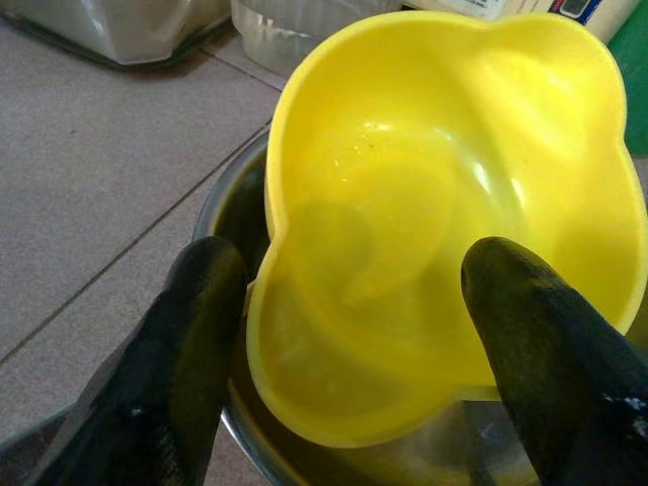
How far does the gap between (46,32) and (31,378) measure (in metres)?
0.18

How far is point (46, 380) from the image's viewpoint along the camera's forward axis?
0.14 metres

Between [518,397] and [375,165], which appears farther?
[375,165]

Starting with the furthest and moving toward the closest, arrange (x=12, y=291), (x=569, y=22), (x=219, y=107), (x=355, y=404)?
(x=219, y=107) > (x=12, y=291) > (x=569, y=22) > (x=355, y=404)

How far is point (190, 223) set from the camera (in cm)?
17.6

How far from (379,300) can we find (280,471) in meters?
0.06

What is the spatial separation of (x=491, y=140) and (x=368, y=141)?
0.04 metres

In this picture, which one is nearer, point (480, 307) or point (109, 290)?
point (480, 307)

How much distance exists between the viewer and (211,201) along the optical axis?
133mm

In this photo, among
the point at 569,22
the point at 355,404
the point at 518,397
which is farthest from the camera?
the point at 569,22

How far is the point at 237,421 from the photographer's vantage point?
0.09 meters

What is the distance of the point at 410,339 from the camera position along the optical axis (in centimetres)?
12.1

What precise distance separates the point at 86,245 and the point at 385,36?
138mm

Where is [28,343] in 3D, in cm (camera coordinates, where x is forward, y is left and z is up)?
(14.2, 10.4, -3.6)

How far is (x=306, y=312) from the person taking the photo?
0.10m

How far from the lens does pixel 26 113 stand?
0.644ft

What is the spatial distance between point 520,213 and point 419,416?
8.4 cm

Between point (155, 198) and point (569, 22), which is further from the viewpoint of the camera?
point (155, 198)

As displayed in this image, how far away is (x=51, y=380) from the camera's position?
5.36 inches

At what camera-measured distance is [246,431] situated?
3.73 inches

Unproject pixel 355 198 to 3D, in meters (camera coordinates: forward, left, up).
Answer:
(0.135, -0.010, 0.014)

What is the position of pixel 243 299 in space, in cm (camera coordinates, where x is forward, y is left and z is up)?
(9.6, 1.9, -1.3)

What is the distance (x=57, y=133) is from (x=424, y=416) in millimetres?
203
